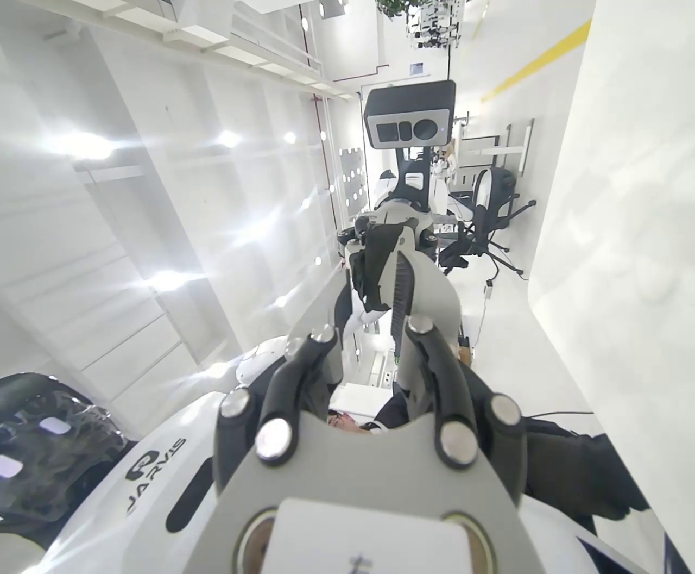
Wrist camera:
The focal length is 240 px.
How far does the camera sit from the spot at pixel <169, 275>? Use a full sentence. From the look of it, the spot at pixel <169, 275> is 3.50 m from the camera.
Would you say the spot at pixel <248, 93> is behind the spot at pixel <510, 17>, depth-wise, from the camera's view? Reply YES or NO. YES.
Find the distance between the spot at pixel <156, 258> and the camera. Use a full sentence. Seen from the camera, the spot at pixel <156, 258> lies at a depth of 3.36 m.
